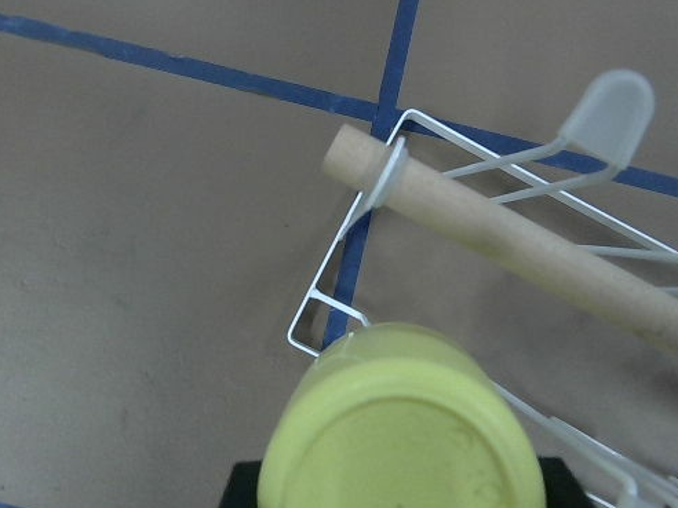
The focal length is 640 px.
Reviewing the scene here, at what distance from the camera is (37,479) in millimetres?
316

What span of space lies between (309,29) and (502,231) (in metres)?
0.216

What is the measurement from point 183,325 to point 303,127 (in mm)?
117

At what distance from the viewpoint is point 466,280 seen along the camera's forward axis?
0.327 metres

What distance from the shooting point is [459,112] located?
332 millimetres

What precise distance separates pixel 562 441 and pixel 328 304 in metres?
0.138

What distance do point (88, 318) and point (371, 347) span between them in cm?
21.5

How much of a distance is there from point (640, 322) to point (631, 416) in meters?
0.200

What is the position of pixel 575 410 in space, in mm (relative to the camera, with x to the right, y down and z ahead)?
(121, 80, 325)

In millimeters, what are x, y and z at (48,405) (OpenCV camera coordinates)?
(-143, 75, 318)

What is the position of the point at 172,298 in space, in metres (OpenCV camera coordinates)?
(-0.083, 0.022, 0.322)

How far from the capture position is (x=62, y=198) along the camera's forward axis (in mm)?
323

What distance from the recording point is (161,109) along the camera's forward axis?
1.071 feet

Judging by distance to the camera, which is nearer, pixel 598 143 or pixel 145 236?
pixel 598 143

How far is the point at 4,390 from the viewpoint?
317 mm

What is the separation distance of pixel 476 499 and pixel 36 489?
0.863 feet

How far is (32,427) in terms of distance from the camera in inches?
12.48

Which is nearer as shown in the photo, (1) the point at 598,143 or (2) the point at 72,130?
(1) the point at 598,143

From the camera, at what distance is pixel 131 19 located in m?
0.328

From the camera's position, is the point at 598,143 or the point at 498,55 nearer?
the point at 598,143

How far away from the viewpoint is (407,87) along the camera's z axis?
331mm
